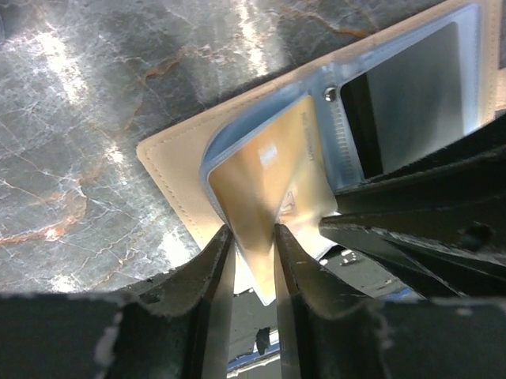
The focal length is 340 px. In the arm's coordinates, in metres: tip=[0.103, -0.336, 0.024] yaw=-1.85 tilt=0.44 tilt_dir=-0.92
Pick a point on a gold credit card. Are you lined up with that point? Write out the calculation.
Gold credit card: at (266, 170)
Spot straight below the gripper: (254, 233)
Gap right in the picture ≈ 0.005 m
Gap up in the picture ≈ 0.030 m
Picture right, in the arm's axes = (cos(yaw), sin(yaw)) = (cos(-1.85), sin(-1.85)) = (-0.276, -0.961)
Picture up, in the arm's axes = (-sin(yaw), cos(yaw)) = (0.961, -0.276)
Move = gap right × picture right + gap up × picture up = 0.005 × (-0.276, -0.961) + 0.030 × (0.961, -0.276) = (0.027, -0.013) m
New position = tip + move = (0.103, -0.336) + (0.027, -0.013) = (0.130, -0.349) m
Distance to move = √(0.027² + (-0.013)²) = 0.030 m
Lined up (within 0.02 m)? 0.030 ≥ 0.02, so no
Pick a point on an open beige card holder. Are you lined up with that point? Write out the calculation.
Open beige card holder: at (171, 170)
Spot straight below the gripper: (254, 233)
Gap right in the picture ≈ -0.031 m
Gap up in the picture ≈ 0.027 m
Picture right, in the arm's axes = (cos(yaw), sin(yaw)) = (cos(-1.85), sin(-1.85)) = (-0.276, -0.961)
Picture up, in the arm's axes = (-sin(yaw), cos(yaw)) = (0.961, -0.276)
Move = gap right × picture right + gap up × picture up = -0.031 × (-0.276, -0.961) + 0.027 × (0.961, -0.276) = (0.035, 0.022) m
New position = tip + move = (0.103, -0.336) + (0.035, 0.022) = (0.138, -0.314) m
Distance to move = √(0.035² + 0.022²) = 0.041 m
Lined up (within 0.02 m)? 0.041 ≥ 0.02, so no
